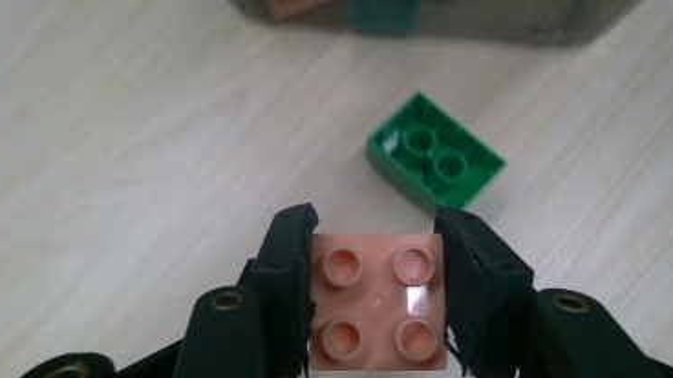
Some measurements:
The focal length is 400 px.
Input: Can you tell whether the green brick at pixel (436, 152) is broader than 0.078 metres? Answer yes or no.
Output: no
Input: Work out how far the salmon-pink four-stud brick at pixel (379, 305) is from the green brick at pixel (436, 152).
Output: 9.8 centimetres
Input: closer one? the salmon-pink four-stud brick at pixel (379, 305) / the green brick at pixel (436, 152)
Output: the salmon-pink four-stud brick
